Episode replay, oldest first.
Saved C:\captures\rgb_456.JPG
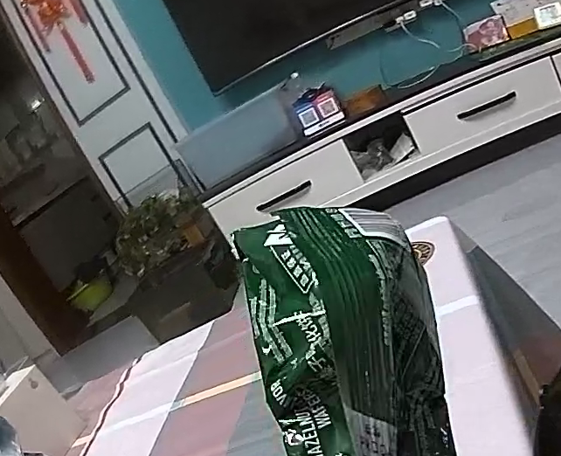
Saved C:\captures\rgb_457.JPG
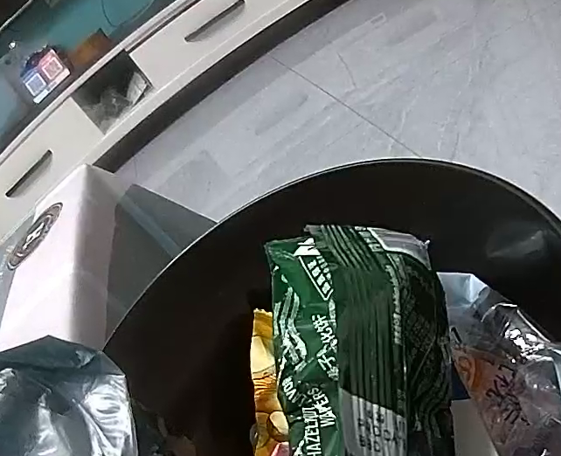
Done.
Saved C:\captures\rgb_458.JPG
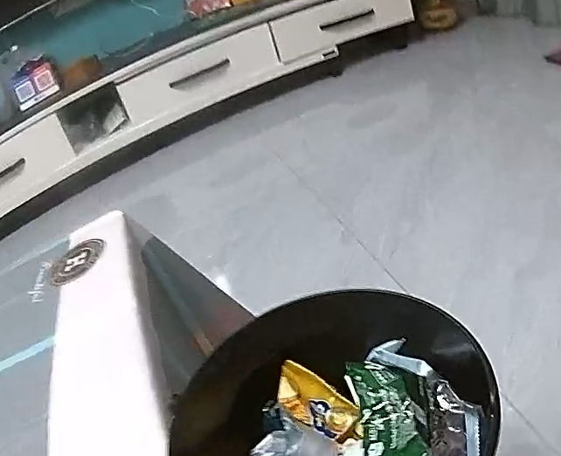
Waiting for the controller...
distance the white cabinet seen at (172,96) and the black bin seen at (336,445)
Approx. 1.79m
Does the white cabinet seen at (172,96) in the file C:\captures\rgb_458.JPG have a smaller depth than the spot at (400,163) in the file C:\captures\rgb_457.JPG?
No
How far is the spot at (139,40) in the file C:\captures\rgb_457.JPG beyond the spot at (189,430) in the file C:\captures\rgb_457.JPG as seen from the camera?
Approx. 1.49m
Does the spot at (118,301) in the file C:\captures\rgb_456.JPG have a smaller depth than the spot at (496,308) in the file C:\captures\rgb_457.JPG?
No
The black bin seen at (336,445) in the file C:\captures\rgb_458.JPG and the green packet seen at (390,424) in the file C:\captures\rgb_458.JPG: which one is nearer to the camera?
The green packet
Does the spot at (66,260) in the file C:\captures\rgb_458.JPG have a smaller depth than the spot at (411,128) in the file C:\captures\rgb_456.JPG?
Yes
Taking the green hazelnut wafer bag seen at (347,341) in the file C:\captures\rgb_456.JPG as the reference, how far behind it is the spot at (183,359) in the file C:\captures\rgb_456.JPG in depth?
Approx. 0.61m
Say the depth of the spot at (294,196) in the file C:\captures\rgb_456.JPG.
Approx. 2.09m
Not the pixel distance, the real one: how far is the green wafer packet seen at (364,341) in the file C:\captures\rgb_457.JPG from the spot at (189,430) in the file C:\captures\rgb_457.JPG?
Approx. 0.17m
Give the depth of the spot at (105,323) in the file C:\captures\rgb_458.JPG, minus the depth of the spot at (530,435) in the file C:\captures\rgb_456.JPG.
0.20m
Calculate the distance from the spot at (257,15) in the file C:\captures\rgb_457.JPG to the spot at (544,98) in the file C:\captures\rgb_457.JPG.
Approx. 1.20m
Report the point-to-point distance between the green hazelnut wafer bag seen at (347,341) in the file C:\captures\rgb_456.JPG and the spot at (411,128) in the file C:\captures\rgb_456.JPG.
Approx. 1.93m
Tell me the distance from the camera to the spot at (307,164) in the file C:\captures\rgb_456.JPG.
Approx. 2.04m
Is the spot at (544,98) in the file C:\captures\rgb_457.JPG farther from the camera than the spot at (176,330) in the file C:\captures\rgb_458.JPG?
Yes
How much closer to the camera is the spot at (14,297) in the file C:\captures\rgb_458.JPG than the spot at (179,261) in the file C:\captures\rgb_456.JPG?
1.57m
